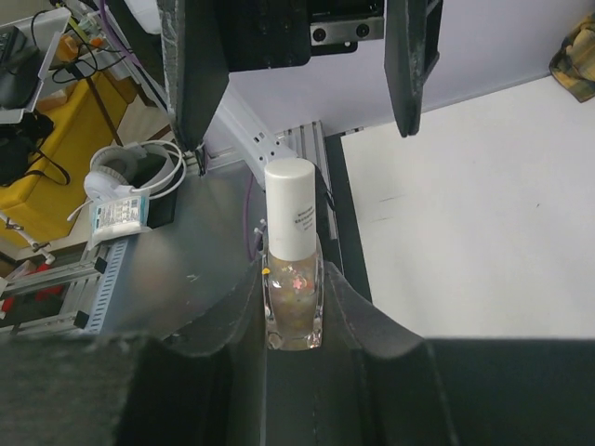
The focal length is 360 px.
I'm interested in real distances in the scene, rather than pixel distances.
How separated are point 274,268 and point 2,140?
2.655 metres

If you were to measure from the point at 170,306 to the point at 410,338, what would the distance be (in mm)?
639

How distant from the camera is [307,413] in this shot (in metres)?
0.463

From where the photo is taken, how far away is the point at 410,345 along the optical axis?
0.069m

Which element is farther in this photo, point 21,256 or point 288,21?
point 21,256

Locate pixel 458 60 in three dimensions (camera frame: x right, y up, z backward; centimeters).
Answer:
(33.1, 34.5, -74.3)

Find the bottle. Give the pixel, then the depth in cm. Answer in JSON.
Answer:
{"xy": [293, 269], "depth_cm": 11.9}

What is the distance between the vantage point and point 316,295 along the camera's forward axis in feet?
0.399

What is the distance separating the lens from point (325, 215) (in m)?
0.645

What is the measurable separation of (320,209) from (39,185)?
214.9 cm

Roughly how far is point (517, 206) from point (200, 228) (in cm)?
57.5

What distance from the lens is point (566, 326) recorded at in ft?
1.426

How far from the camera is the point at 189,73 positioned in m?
0.115

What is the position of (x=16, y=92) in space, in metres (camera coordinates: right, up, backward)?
(-0.406, 0.195, -0.517)

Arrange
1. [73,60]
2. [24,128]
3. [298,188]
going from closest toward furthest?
[298,188] → [73,60] → [24,128]

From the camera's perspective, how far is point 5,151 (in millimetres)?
2067

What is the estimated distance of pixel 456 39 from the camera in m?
0.710

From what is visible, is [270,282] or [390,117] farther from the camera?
[390,117]
